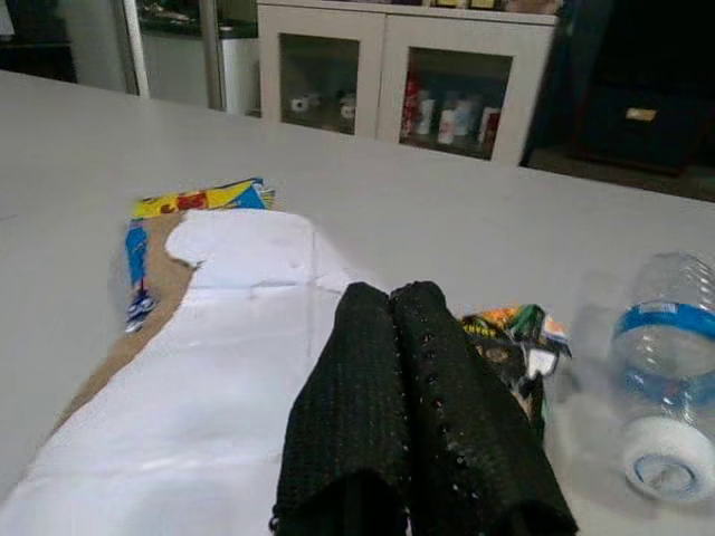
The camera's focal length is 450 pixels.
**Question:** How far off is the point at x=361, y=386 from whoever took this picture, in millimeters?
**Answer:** I'd say 62 millimeters.

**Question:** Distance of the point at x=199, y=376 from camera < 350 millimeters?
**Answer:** yes

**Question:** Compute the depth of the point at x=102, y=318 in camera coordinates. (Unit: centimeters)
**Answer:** It's about 24.5 centimeters away.

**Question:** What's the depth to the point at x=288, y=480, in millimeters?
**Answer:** The point at x=288, y=480 sits about 57 millimeters away.

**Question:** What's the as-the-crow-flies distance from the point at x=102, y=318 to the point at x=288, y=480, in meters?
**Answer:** About 0.229 meters.

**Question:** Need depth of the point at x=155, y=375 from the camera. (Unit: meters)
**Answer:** Approximately 0.185 meters.

